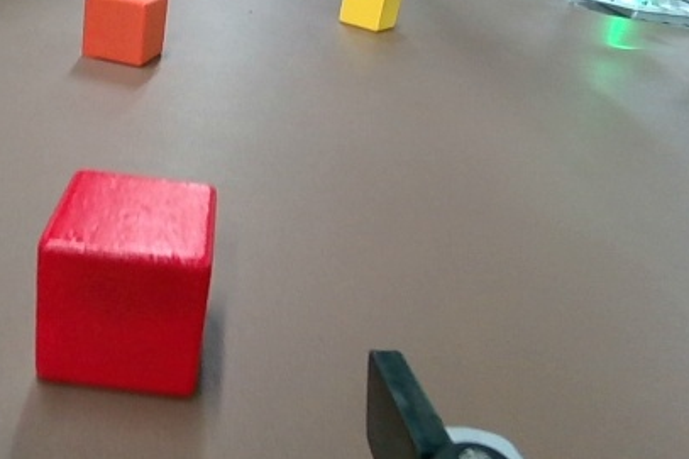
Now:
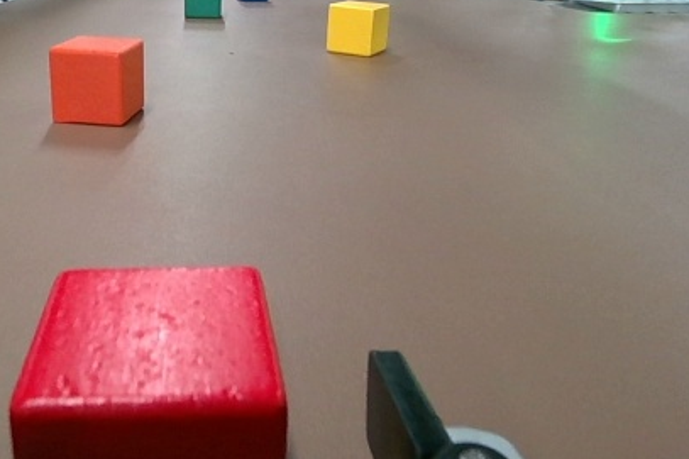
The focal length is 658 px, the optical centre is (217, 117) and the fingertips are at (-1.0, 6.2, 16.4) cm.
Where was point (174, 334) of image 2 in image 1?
[149, 218]
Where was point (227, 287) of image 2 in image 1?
[191, 195]
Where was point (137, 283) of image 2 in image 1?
[130, 185]
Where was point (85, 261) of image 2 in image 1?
[96, 166]
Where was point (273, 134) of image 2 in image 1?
[269, 92]
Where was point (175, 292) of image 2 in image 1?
[154, 193]
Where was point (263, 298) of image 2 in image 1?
[213, 207]
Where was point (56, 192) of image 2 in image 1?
[78, 115]
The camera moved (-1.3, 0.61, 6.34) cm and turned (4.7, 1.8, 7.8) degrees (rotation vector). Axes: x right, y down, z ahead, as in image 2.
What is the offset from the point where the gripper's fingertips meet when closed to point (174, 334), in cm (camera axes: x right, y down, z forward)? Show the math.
Same point in image 1: (149, 218)
Lens distortion: small
Corrected for the turn = (149, 218) rotated by (-4.7, -1.8, -7.8) degrees = (145, 284)
Shift in y = 284 - 334 = -50 px
Pixels from centre = 284 - 117 = 167 px
Depth = (focal length * move down - pixels from centre * move ahead) / shift = (658 * 0.61 - 167 * 6.34) / (-50) = (401.38 - 1058.78) / (-50) = -657.4 / (-50) = 13.1 cm
Right of the camera = (x - centre x) * depth / focal length = (174 - 217) * 13.1 / 658 = -0.9 cm
Down from the camera = (y - centre y) * depth / focal length = (334 - 117) * 13.1 / 658 = 4.3 cm
From the fingertips = (right, down, depth) - fingertips = (-0.9, 4.3, 13.1) - (-1.0, 6.2, 16.4) = (0.1, -1.9, -3.3) cm
Would closing now pinch that exact spot? no
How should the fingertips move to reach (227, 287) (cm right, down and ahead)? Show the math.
Same point in image 1: (191, 195)
Lens distortion: small
Corrected for the turn = (191, 195) rotated by (-4.7, -1.8, -7.8) degrees = (185, 255)
Shift in x = 185 - 227 = -42 px
Pixels from centre = 185 - 217 = -32 px
Depth = (focal length * move right - pixels from centre * move ahead) / shift = (658 * (-1.3) - (-32) * 6.34) / (-42) = (-855.4 - (-202.88)) / (-42) = -652.52 / (-42) = 15.5 cm
Right of the camera = (x - centre x) * depth / focal length = (227 - 217) * 15.5 / 658 = 0.2 cm
Down from the camera = (y - centre y) * depth / focal length = (287 - 117) * 15.5 / 658 = 4.0 cm
From the fingertips = (right, down, depth) - fingertips = (0.2, 4.0, 15.5) - (-1.0, 6.2, 16.4) = (1.2, -2.2, -0.9) cm
Would closing now pinch that exact spot? no
